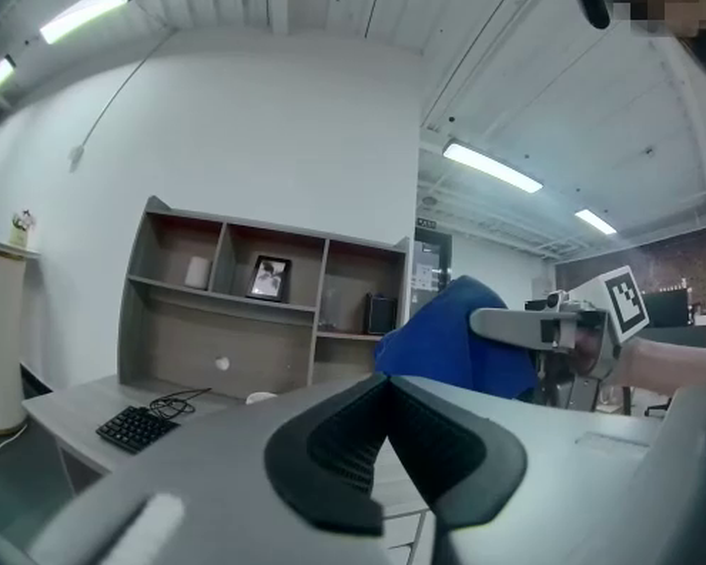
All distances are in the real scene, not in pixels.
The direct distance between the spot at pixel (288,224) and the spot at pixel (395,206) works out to 439 mm.
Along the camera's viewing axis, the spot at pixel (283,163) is 807 mm out.
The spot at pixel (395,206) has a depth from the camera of 856 mm.
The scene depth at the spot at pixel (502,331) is 152 mm.
